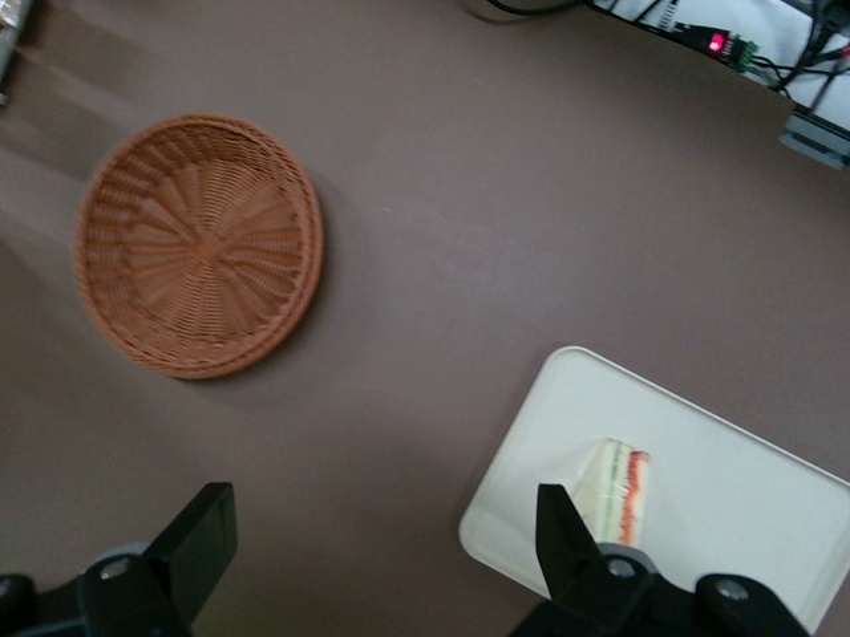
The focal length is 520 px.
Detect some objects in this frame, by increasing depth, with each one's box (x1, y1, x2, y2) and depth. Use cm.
white rectangular tray: [460, 348, 850, 632]; 55.6 cm
brown wicker basket: [76, 114, 324, 378]; 60.9 cm

